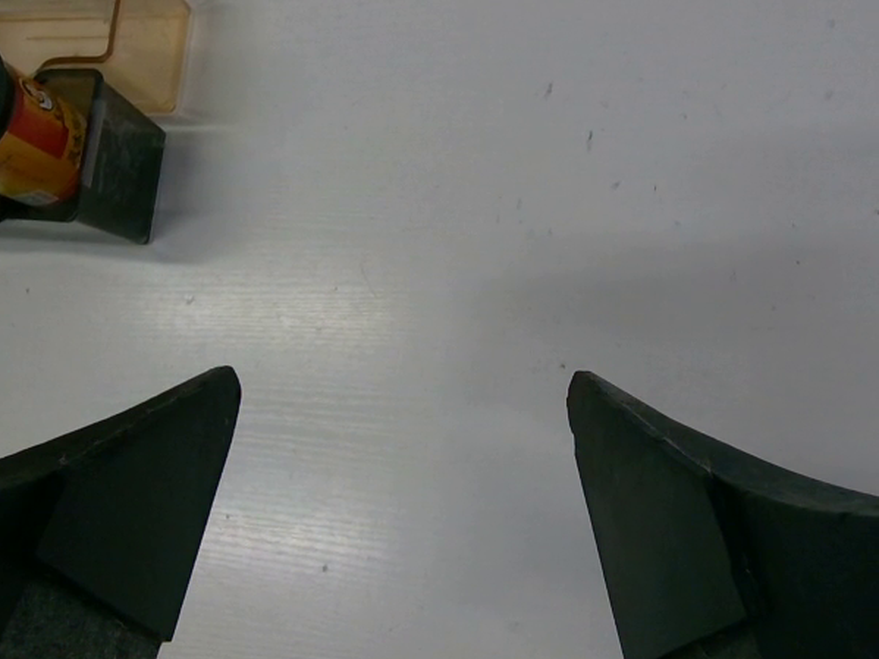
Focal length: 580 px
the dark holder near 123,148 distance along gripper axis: 18.3 cm
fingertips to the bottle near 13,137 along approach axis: 13.5 cm
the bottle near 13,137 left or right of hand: left
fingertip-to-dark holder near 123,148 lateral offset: 15.7 cm to the left
